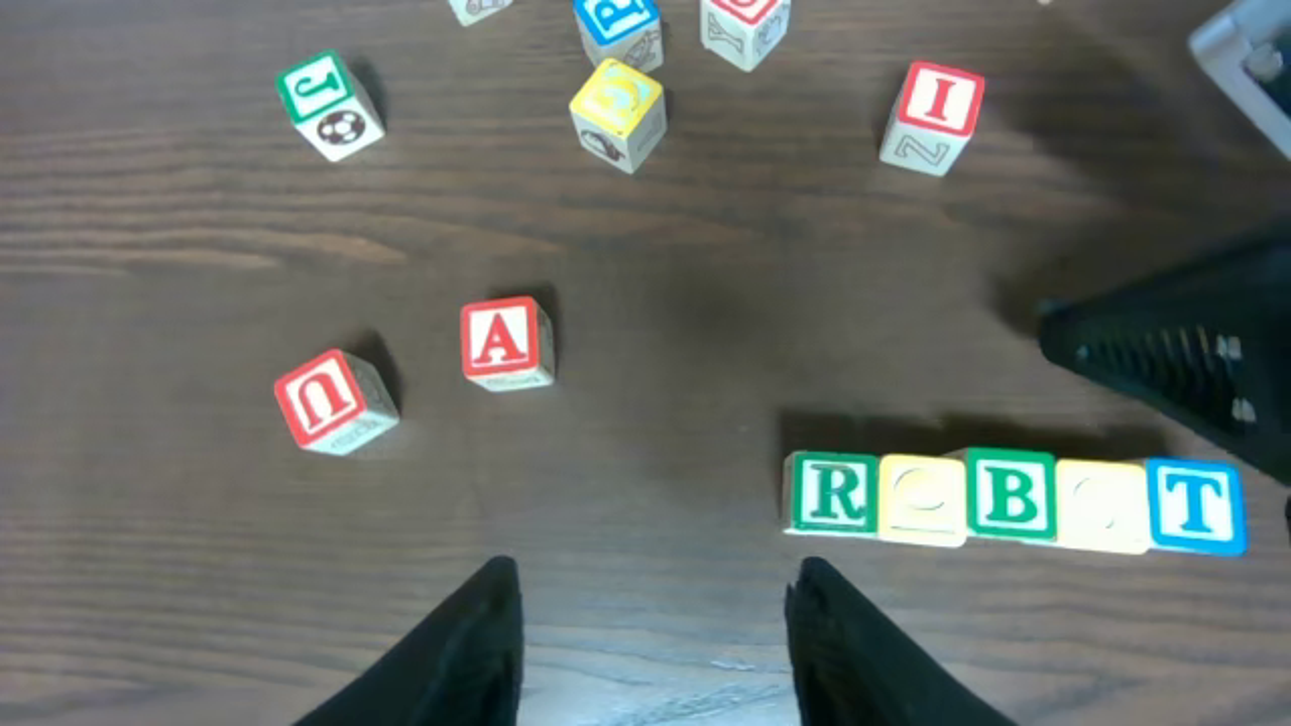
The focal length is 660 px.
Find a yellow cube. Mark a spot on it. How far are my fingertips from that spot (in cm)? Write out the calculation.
Where the fingertips would meet: at (643, 595), depth ≈ 9.5 cm
Yellow cube: at (618, 111), depth ≈ 27.3 cm
Forward = object depth - fingertip depth = 27.3 - 9.5 = 17.8 cm
Right of the fingertips ≈ -1.2 cm
Down from the fingertips ≈ -13.9 cm
Total distance = √(forward² + right² + down²) = √(17.8² + (-1.2)² + (-13.9)²) = 22.6 cm
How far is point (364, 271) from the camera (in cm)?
30.0
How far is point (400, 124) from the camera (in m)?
0.317
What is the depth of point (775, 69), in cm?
30.8
